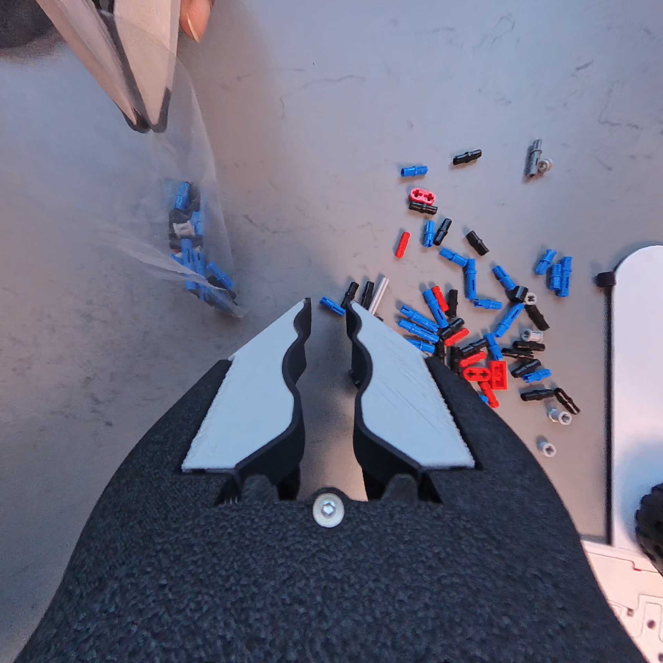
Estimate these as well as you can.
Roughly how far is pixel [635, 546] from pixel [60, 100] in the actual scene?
42.2 cm
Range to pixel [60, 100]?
17.0 cm
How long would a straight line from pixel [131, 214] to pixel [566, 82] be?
28.6 cm
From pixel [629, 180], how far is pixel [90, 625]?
29.4 cm
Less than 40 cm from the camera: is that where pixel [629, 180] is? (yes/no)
yes
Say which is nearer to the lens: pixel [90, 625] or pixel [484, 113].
pixel [90, 625]
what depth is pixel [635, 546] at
15.3 cm
